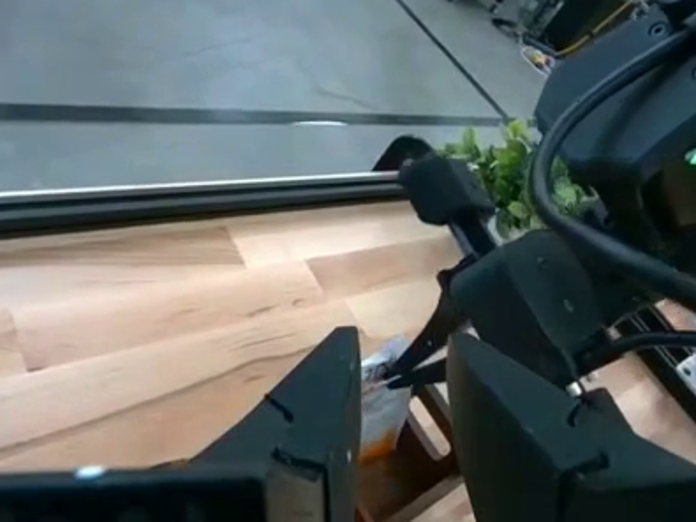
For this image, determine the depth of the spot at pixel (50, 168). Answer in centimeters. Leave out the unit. 154.9
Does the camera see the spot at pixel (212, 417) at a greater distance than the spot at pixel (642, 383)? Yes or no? no
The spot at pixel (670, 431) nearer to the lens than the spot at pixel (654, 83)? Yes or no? no
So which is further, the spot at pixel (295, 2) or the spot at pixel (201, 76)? spot at pixel (295, 2)
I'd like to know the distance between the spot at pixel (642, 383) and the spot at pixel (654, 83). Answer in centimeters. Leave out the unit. 47.6
